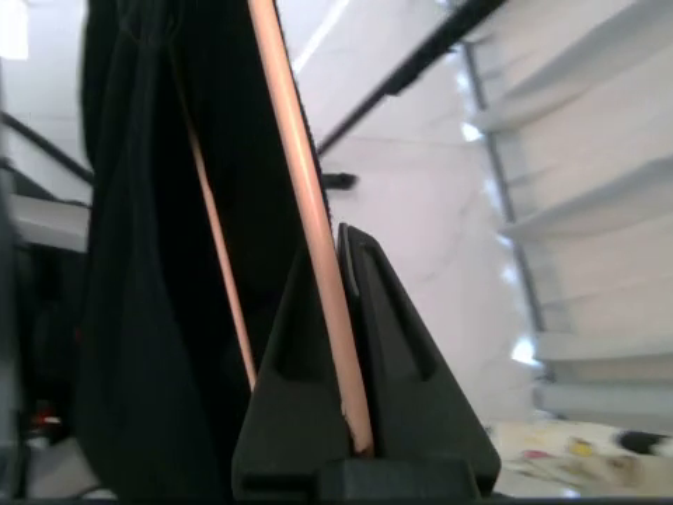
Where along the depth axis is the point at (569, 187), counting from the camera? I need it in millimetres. ~1326 millimetres.
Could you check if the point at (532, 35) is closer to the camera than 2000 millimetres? Yes.
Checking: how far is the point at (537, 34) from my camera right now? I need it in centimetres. ~136.0 centimetres.
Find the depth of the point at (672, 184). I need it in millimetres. ~1079 millimetres.
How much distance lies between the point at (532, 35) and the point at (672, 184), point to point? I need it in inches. ~23.4 inches.
